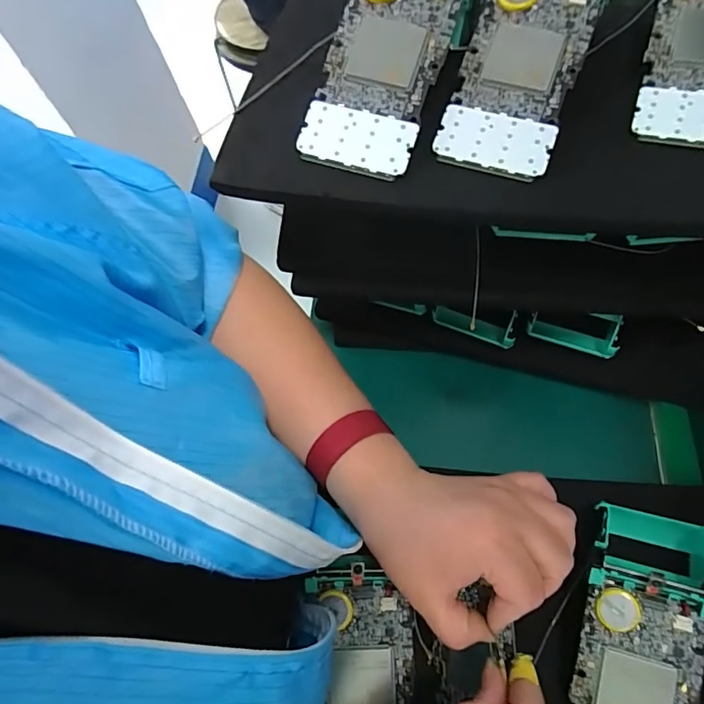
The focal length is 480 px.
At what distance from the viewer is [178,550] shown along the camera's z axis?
0.196 meters

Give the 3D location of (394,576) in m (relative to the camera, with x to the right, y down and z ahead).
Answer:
(0.026, 0.131, 0.265)

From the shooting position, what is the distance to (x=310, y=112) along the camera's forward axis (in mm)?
296

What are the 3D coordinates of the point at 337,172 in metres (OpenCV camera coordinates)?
(-0.006, -0.101, 0.288)

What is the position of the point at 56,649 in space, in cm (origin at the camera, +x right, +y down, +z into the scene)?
(-9.9, 10.2, 16.5)

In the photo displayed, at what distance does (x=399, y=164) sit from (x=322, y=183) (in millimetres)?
45

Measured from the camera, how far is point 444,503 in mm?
255

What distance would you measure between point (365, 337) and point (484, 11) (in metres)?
0.242

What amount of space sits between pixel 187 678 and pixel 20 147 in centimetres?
21.3

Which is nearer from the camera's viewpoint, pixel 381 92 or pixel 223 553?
pixel 223 553

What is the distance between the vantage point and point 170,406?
0.738 feet

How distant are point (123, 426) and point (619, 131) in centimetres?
31.1

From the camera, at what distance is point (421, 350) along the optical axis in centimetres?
42.3

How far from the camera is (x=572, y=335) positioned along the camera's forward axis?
0.381 meters

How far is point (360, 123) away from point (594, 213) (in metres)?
0.142

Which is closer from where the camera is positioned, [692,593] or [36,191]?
[36,191]

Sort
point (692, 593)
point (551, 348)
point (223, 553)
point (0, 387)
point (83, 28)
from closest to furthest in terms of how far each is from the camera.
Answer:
point (0, 387)
point (223, 553)
point (692, 593)
point (551, 348)
point (83, 28)

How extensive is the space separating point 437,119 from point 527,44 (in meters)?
0.071

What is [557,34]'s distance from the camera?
0.288 m

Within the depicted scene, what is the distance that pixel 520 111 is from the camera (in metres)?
0.282

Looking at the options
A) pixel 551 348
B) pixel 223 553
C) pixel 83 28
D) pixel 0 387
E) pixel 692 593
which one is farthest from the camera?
pixel 83 28

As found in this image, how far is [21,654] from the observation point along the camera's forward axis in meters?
0.162

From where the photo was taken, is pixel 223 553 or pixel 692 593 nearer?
pixel 223 553
